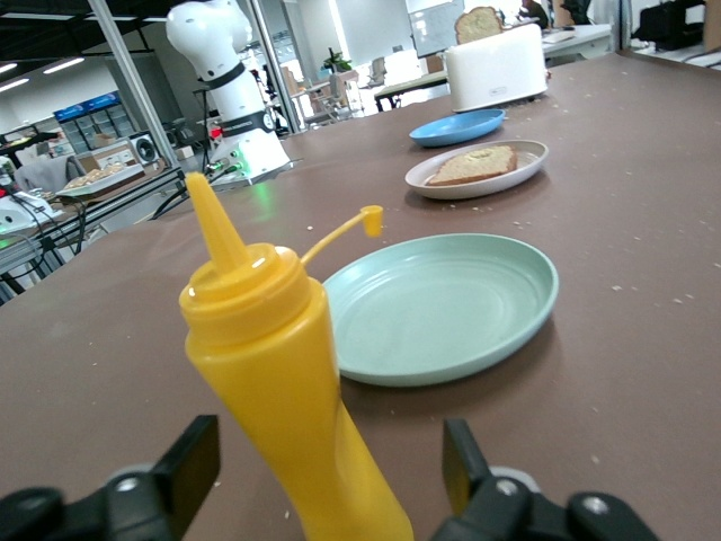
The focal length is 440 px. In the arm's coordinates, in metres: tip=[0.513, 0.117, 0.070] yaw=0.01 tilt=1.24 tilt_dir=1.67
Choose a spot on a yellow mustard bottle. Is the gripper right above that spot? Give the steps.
Yellow mustard bottle: at (281, 383)
Going straight down, the gripper lands at: (334, 431)
Error right in the picture: about -0.002 m
Error up in the picture: about -0.021 m, ignoring height (the point only appears above the landing spot because of the viewpoint)
Picture right, in the arm's axes = (cos(yaw), sin(yaw)) = (cos(0.01), sin(0.01)) = (1.000, 0.010)
Picture up, in the arm's axes = (-sin(yaw), cos(yaw)) = (-0.010, 1.000)
Move = error right * picture right + error up * picture up = -0.002 * (1.000, 0.010) + (-0.021) * (-0.010, 1.000) = (-0.002, -0.021) m
New position = tip + move = (0.513, 0.117) + (-0.002, -0.021) = (0.511, 0.096) m
Distance to move = sqrt((-0.002)^2 + (-0.021)^2) = 0.021 m
Lined up (within 0.02 m)? 0.021 >= 0.02, so no
